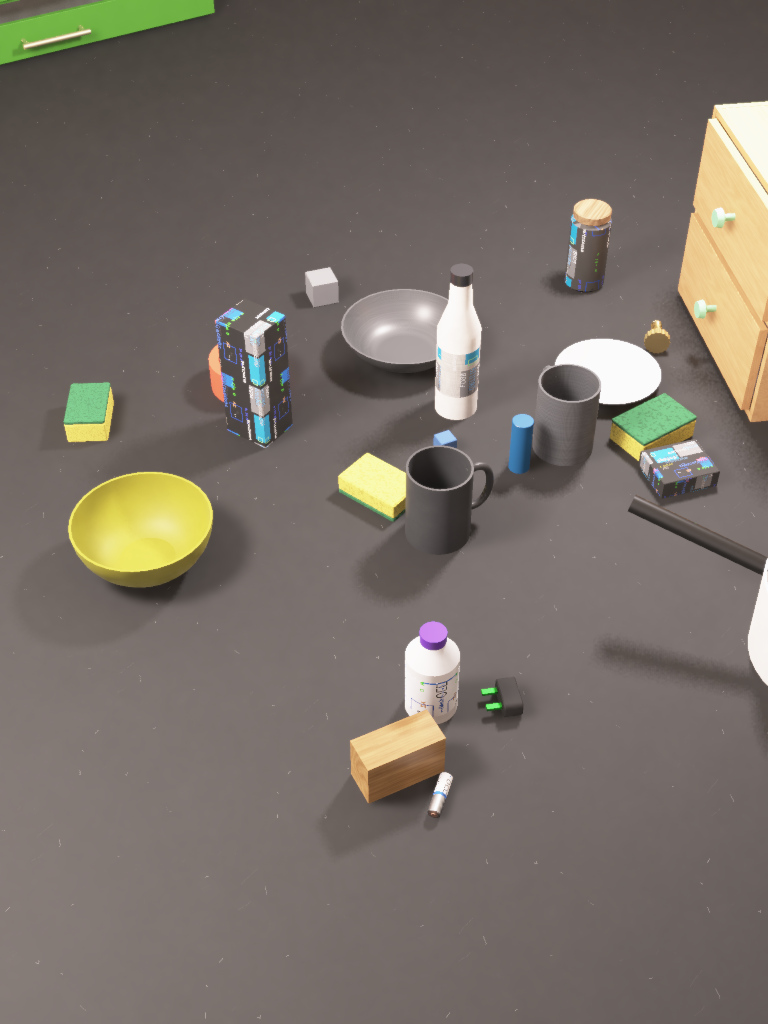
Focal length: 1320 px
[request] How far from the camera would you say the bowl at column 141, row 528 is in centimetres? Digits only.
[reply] 171
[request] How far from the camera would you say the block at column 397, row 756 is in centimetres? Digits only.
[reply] 139
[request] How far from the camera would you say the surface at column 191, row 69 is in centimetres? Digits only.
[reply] 267
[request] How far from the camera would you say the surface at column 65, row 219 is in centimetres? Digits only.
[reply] 226
